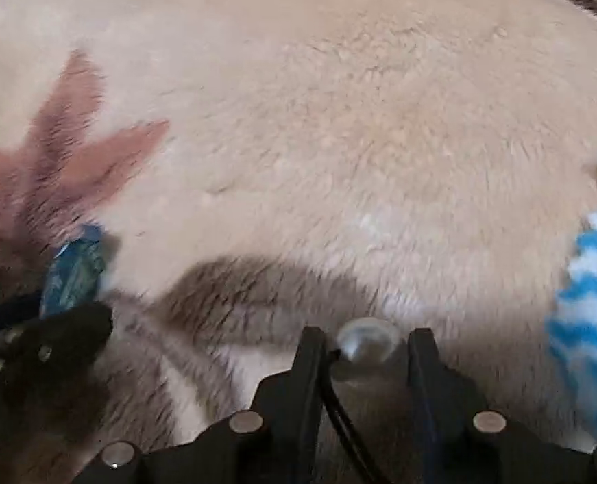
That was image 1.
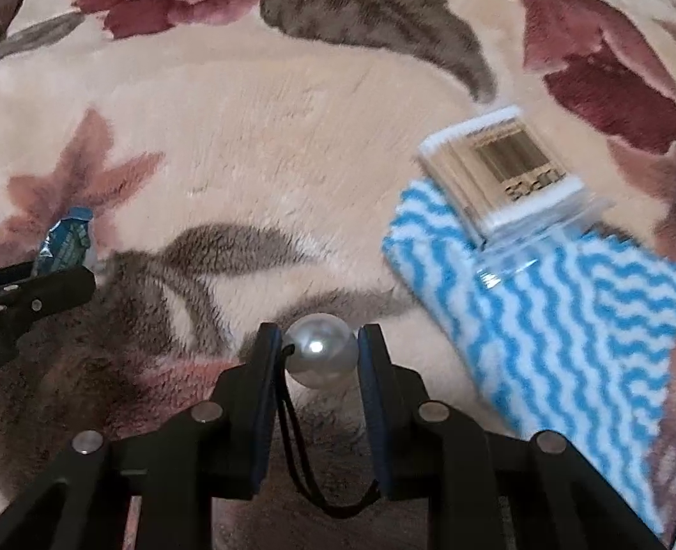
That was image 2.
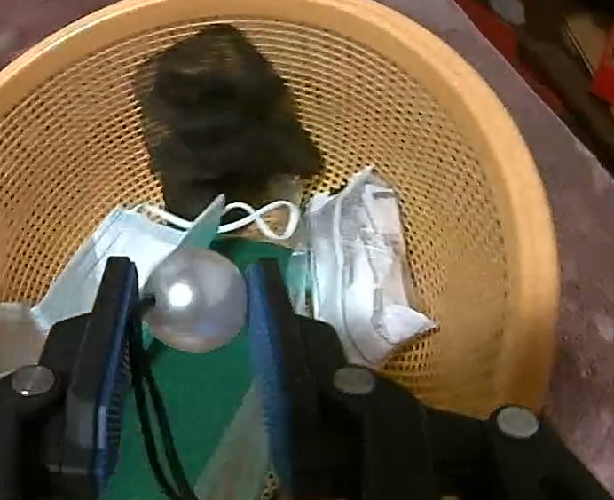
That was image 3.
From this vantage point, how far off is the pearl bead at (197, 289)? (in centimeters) Around 11 centimeters
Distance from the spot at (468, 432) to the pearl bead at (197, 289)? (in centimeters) Around 6 centimeters
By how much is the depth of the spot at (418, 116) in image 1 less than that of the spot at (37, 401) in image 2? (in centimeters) 4 centimeters
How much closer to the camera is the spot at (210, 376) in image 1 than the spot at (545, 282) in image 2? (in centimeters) 4 centimeters
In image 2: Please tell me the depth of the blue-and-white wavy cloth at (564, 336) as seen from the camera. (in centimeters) Around 17 centimeters
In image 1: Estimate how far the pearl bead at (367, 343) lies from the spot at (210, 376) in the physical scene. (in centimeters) Around 6 centimeters
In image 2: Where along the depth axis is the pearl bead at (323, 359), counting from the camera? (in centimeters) Around 11 centimeters
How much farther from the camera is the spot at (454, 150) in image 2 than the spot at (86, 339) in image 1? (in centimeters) 5 centimeters
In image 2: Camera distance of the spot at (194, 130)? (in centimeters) Around 26 centimeters
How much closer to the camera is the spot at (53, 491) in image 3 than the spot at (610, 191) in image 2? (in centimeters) 12 centimeters
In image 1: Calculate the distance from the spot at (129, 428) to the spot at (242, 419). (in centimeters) Around 8 centimeters
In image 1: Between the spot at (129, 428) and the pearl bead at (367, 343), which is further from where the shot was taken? The spot at (129, 428)
